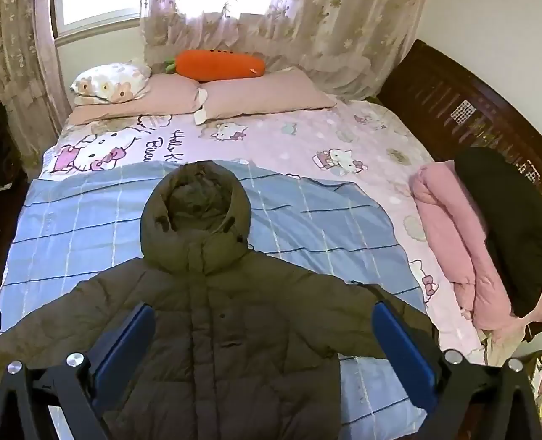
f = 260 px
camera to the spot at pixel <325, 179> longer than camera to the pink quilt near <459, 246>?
Yes.

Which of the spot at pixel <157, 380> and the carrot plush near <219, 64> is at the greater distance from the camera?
The carrot plush near <219, 64>.

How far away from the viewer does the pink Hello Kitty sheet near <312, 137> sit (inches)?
Approximately 43.1 in.

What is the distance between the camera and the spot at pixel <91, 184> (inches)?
Approximately 29.5 in.

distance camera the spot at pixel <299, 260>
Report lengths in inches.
Approximately 27.5 in.

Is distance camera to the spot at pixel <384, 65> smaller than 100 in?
Yes.

